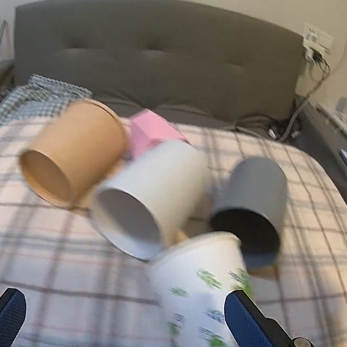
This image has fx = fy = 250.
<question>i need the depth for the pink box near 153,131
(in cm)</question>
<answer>About 26.3 cm.</answer>
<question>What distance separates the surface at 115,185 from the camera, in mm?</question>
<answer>About 173 mm.</answer>
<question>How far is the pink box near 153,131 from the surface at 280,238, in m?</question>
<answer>About 0.163 m.</answer>
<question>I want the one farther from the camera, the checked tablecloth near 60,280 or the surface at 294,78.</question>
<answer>The surface at 294,78.</answer>
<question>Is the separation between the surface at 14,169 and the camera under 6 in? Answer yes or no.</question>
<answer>No.</answer>
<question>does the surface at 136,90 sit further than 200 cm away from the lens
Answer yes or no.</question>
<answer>No.</answer>
